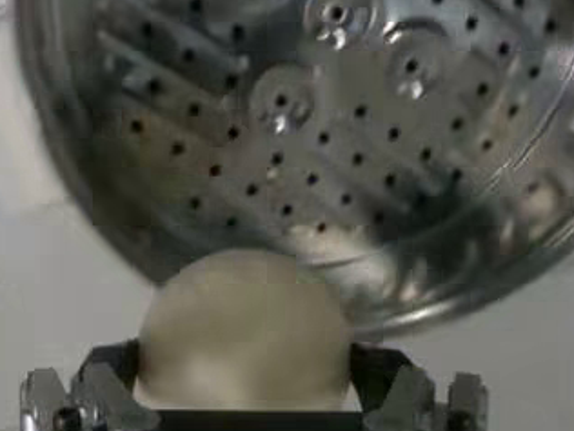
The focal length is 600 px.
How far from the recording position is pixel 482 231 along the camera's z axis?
0.33m

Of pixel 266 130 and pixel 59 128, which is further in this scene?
pixel 266 130

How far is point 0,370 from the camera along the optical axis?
20.38 inches

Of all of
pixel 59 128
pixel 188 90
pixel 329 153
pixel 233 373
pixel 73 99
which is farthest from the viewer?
pixel 329 153

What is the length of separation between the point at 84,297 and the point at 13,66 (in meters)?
0.31

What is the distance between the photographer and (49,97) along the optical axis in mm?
235

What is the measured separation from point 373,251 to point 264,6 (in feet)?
0.51

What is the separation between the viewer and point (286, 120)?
33.1cm

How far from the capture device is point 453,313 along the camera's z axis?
314mm

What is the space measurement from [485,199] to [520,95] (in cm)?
6.0

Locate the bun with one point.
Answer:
(246, 331)

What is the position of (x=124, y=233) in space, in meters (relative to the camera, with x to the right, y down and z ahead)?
(-0.072, 0.008, 0.261)

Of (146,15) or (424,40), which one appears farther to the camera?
(424,40)

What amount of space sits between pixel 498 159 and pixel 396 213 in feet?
0.21

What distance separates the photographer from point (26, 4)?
0.22 m

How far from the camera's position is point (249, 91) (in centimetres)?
32.0

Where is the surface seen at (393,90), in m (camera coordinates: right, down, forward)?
(0.056, -0.068, 0.337)

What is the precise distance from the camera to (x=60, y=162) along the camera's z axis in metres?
0.24
